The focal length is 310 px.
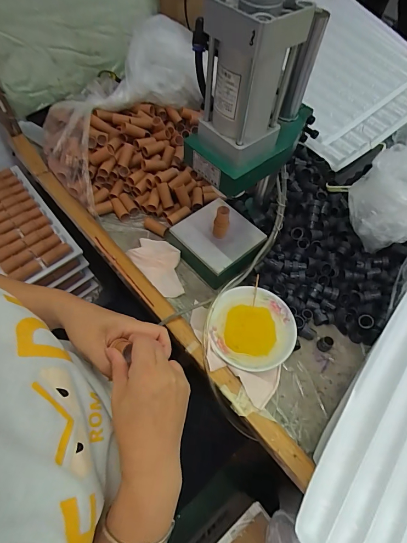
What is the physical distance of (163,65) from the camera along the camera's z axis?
64.2cm

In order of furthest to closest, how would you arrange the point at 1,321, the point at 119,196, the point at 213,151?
the point at 119,196 > the point at 213,151 > the point at 1,321

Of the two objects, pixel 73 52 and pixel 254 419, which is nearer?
pixel 254 419

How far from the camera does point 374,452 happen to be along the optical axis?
0.357 meters

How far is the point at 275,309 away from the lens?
19.93 inches

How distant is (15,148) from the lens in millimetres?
677

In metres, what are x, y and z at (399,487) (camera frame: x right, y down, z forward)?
(0.217, 0.239, 0.345)

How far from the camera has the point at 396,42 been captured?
2.279 ft

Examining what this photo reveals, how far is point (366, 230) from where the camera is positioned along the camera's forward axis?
49.0 centimetres

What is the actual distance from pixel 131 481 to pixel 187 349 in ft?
0.690

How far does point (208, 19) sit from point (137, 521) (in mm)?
447

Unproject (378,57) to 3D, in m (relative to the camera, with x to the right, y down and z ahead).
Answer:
(0.381, -0.464, 0.678)

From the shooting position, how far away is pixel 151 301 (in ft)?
1.621

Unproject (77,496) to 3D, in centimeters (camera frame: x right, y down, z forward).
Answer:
(-8.8, 15.7, 21.8)

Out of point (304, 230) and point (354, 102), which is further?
point (354, 102)

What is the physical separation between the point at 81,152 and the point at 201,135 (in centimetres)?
31.4

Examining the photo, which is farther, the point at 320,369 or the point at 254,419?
the point at 320,369

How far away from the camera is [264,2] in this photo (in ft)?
0.848

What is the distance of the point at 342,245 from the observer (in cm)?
53.7

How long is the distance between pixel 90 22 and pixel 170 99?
9.15 inches

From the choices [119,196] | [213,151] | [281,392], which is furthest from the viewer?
[119,196]

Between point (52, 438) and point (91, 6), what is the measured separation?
0.789 metres

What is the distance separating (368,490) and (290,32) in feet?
1.515
